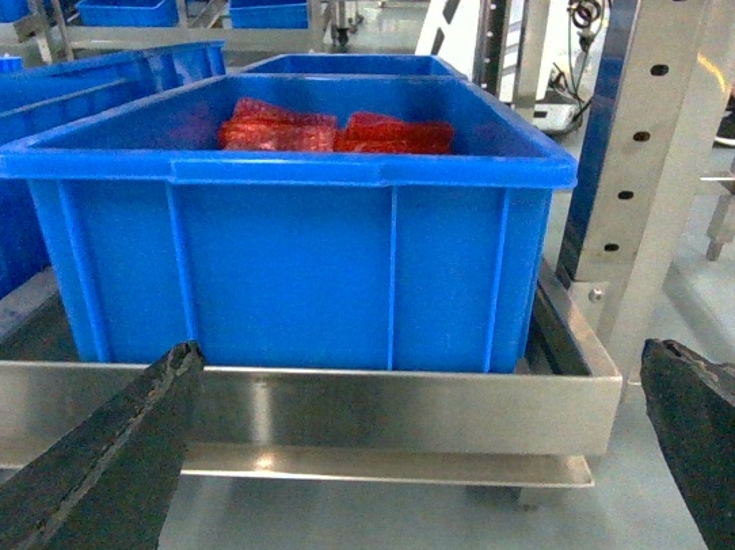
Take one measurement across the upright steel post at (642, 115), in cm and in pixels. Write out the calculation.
Actual span: about 9.6 cm
Endpoints: (594, 99), (710, 139)
Span in pixels = sqrt((710 - 594)^2 + (139 - 99)^2) = 123 px
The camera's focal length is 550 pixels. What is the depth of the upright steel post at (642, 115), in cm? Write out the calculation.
Distance from the camera = focal length * actual span / span in pixels = 550 * 9.6 / 123 = 42.9 cm
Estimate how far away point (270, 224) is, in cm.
33.3
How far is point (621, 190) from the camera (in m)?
0.437
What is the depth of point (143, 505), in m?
0.079
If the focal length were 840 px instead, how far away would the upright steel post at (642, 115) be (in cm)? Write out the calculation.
Distance from the camera = focal length * actual span / span in pixels = 840 * 9.6 / 123 = 65.6 cm
